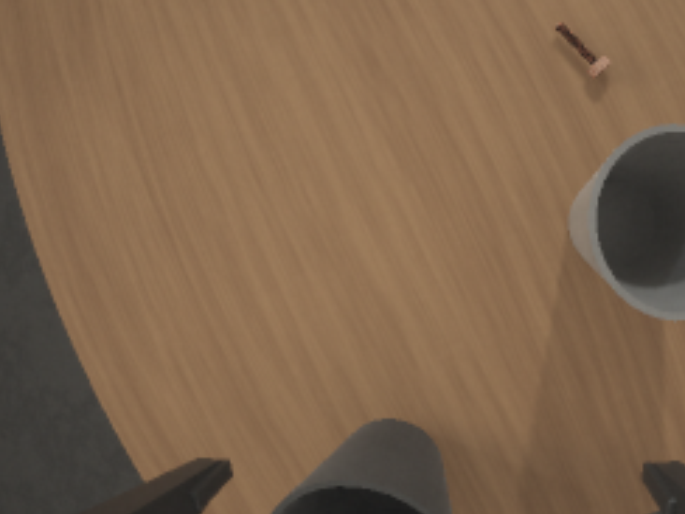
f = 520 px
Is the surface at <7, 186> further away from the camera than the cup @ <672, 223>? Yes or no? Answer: Yes.
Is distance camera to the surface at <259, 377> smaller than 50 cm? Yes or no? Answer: Yes.
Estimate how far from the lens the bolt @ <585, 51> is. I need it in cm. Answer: Around 25.5 cm.
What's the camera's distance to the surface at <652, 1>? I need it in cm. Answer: Around 25.0 cm.
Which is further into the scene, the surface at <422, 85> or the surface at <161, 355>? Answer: The surface at <161, 355>.
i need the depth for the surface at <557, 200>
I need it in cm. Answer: Around 27.1 cm.
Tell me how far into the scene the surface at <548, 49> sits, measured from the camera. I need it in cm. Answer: Around 26.8 cm.
